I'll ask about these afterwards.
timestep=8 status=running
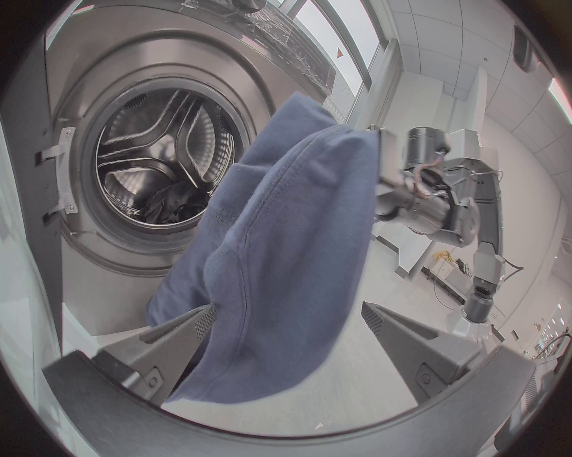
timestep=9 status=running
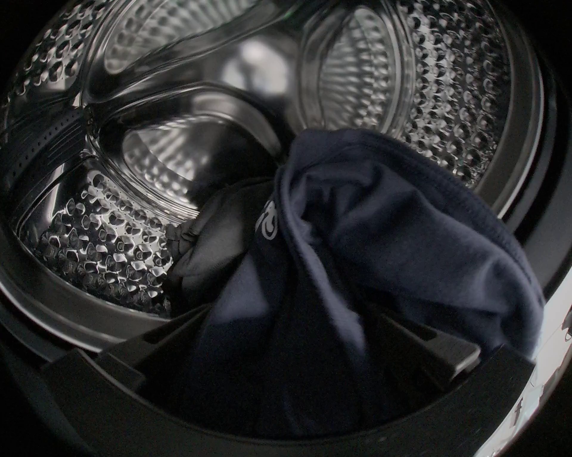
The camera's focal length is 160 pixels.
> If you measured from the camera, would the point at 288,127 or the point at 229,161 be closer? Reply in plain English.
The point at 288,127 is closer to the camera.
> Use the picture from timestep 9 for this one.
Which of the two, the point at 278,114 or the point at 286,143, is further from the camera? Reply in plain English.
The point at 286,143 lies farther out.
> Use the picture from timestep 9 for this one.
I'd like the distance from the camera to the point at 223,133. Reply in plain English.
Its depth is about 16.7 cm.
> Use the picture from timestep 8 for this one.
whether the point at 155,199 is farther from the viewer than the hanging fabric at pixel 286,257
yes
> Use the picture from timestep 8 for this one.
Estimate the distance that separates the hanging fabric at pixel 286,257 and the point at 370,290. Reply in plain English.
Best guess: 117.3 cm.
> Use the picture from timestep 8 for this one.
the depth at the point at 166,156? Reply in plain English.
I'd say 38.3 cm.
